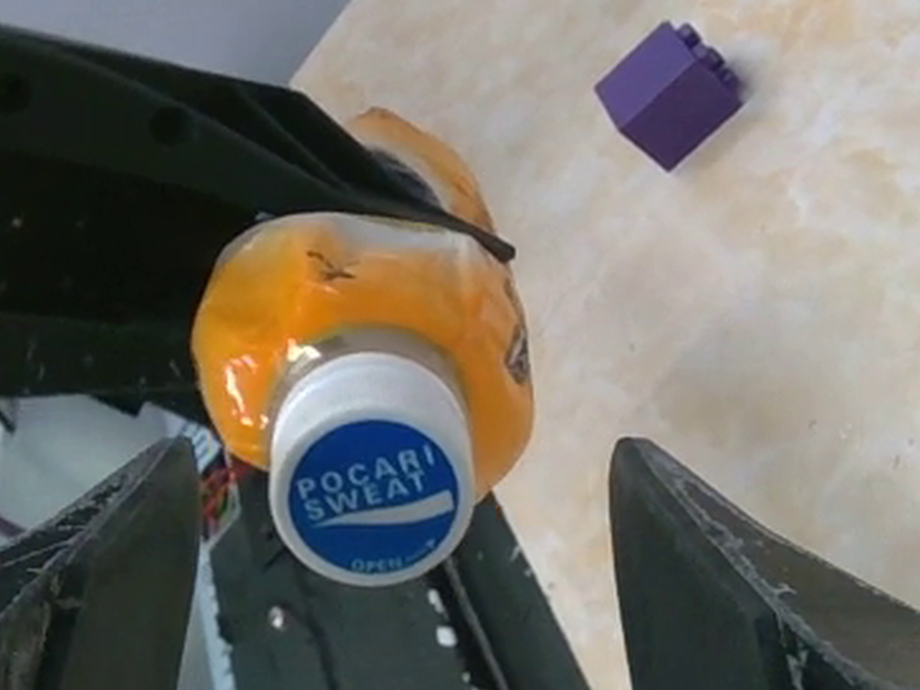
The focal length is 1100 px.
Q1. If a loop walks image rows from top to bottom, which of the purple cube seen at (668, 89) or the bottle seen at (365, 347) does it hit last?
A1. the bottle

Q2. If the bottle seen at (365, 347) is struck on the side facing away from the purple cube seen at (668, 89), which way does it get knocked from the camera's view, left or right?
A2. right

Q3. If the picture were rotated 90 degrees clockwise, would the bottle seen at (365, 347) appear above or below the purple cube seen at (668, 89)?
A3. above

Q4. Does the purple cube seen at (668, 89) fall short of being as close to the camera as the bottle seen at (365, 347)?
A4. yes

